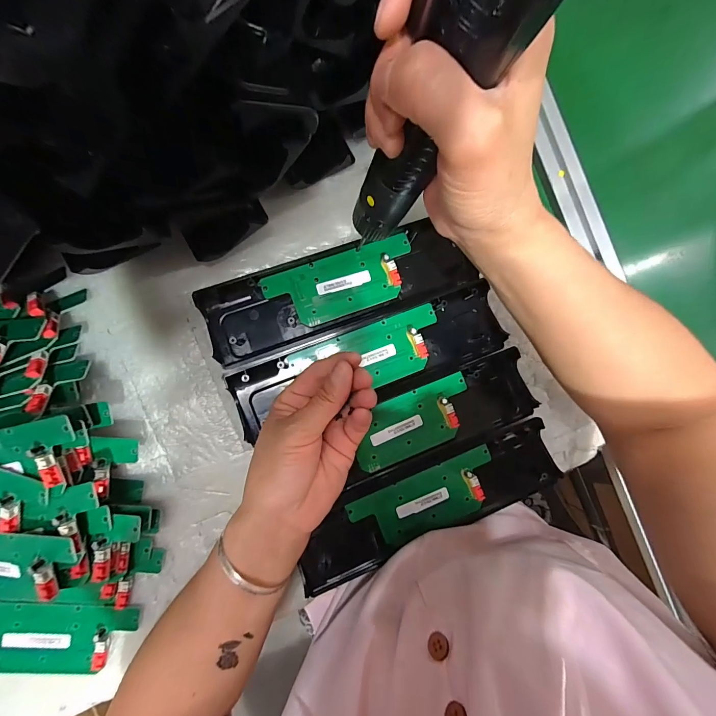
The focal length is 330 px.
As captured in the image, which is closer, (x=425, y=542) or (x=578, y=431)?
(x=425, y=542)

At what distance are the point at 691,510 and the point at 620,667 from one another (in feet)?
0.328

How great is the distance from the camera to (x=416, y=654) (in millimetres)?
171

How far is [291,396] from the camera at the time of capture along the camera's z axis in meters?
0.234

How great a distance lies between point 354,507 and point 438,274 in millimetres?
226

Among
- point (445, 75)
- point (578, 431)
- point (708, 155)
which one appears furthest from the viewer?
point (708, 155)

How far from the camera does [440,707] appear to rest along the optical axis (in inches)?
5.90

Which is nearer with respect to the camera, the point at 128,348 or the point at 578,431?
the point at 128,348

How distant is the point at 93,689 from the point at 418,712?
11.88 inches

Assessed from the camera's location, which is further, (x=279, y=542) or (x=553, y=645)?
(x=279, y=542)

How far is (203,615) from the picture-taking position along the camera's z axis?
0.733 ft

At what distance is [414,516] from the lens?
0.295 metres

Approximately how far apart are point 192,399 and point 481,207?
26.3cm

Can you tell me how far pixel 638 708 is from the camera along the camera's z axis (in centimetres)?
13.4

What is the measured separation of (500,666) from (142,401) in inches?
11.82

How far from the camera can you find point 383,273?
0.301 metres

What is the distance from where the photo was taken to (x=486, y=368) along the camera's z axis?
32.3 centimetres

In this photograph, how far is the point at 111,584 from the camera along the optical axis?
0.264 metres

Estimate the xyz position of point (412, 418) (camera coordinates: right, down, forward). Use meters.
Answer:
(0.049, 0.055, 0.299)

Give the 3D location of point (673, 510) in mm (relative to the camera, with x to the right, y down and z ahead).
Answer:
(189, 91, 198)

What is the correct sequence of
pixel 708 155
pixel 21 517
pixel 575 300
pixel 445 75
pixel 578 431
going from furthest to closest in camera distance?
pixel 708 155 > pixel 578 431 > pixel 21 517 > pixel 575 300 > pixel 445 75

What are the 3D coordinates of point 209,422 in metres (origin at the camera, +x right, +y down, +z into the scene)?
(-0.130, 0.056, 0.289)

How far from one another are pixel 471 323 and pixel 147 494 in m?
0.324
